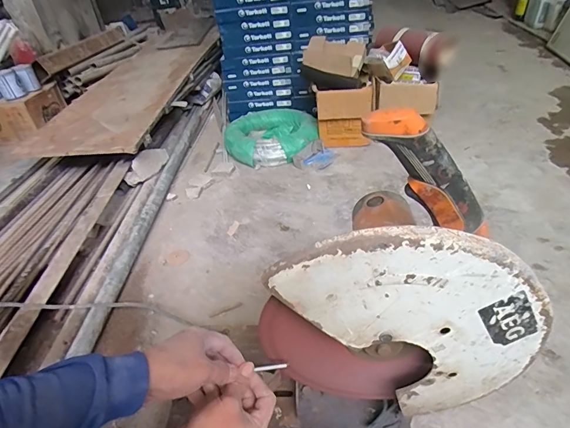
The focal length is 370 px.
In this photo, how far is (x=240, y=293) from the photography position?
100.8cm

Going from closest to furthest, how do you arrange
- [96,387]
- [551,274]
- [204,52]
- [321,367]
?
[96,387], [321,367], [551,274], [204,52]

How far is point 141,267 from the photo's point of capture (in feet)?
3.66

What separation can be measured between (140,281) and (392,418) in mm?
766

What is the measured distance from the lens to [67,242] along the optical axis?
109.4 cm

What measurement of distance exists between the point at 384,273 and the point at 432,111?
134.9 cm

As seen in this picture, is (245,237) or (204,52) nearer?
(245,237)

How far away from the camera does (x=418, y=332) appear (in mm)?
401

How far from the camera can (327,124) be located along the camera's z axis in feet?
5.14

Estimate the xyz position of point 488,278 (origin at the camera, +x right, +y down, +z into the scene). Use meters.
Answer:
(0.199, 0.063, 0.364)

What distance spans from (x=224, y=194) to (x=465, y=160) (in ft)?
3.09

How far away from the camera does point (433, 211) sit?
16.59 inches

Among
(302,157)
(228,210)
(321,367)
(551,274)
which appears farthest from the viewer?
(302,157)

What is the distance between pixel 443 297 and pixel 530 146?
4.770 ft

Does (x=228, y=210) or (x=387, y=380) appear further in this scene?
(x=228, y=210)

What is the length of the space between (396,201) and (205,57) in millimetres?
1862

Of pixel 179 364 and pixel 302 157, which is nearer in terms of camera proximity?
pixel 179 364

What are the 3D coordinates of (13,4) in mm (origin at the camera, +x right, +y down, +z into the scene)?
(-1545, -1188, 2108)

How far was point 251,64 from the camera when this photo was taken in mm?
1730

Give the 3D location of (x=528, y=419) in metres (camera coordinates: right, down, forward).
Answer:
(0.468, 0.394, 0.712)

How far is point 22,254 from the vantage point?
1145 millimetres

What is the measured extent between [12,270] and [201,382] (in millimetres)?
1013

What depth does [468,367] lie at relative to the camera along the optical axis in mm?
446
